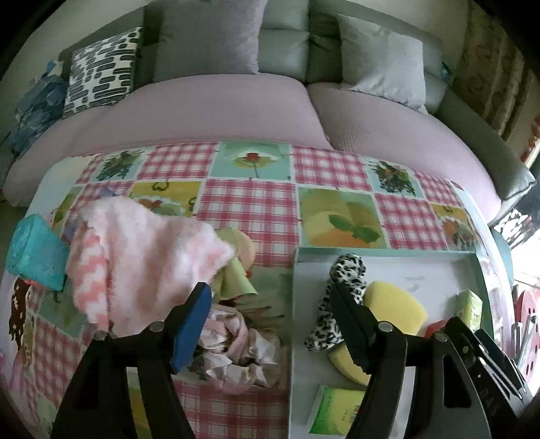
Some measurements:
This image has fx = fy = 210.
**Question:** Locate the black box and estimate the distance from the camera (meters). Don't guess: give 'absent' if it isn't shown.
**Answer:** absent

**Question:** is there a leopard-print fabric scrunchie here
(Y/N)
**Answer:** Y

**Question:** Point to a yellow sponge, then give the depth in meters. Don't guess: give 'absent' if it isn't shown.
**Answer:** (394,310), 0.14 meters

